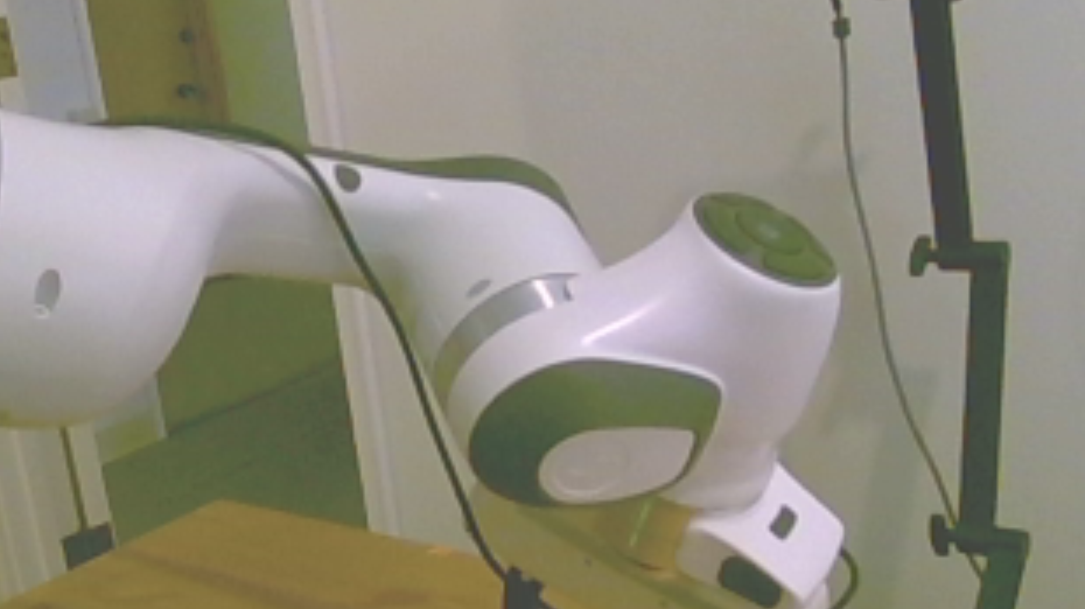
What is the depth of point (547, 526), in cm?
72.7
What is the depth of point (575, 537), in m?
0.72
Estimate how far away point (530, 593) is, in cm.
77.1
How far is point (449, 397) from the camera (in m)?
0.59
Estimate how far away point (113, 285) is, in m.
0.44
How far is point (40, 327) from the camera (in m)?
0.43
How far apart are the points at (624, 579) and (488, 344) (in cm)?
20.3
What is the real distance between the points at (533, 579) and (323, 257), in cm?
25.0
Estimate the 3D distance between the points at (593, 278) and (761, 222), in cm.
7.7
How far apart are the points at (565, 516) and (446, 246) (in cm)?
18.1
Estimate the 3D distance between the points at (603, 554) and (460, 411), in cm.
17.7
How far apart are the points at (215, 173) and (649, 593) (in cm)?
33.2
